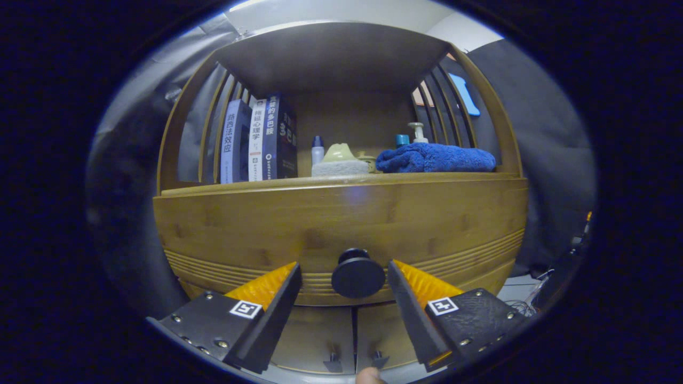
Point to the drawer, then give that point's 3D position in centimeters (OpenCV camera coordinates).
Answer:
(341,230), at (-0.3, 3.0, 14.3)

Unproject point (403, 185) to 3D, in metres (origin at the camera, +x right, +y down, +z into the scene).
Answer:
(0.049, -0.013, 0.142)

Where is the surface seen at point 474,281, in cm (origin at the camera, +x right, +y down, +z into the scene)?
(16.9, 12.5, 15.7)

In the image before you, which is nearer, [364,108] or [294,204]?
[294,204]

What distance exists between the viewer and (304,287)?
0.485 ft

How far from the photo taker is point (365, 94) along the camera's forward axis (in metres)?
0.505

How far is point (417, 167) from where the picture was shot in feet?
0.699

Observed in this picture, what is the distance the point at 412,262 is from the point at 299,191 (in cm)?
12.9

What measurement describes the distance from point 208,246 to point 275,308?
0.409ft

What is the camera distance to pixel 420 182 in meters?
0.143

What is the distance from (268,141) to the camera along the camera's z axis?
33.6 cm

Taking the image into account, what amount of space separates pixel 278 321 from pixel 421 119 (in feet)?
2.074

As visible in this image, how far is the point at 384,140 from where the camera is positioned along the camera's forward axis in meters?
0.515

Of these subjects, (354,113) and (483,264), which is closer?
(483,264)

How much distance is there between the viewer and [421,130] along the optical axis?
43.0cm

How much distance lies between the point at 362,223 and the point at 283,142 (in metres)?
0.335

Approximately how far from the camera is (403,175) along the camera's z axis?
0.152m

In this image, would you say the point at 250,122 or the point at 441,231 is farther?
the point at 250,122
